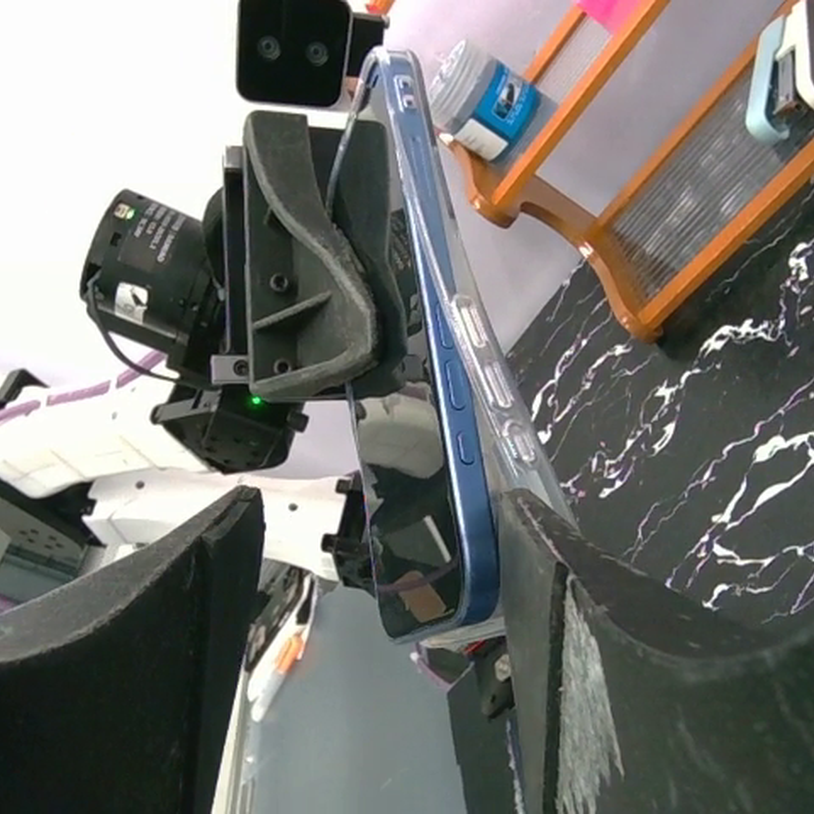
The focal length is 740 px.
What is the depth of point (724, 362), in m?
0.483
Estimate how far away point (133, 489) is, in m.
0.538
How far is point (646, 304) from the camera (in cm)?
56.7
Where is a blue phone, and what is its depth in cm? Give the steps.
Pixel: (416, 424)
Opposite edges: (368, 62), (445, 632)
Size in the image = sqrt((445 - 368)^2 + (632 - 62)^2) = 575 px
Real size ≈ 14.5 cm
Depth = focal length * real size / size in the image = 740 * 14.5 / 575 = 18.7 cm
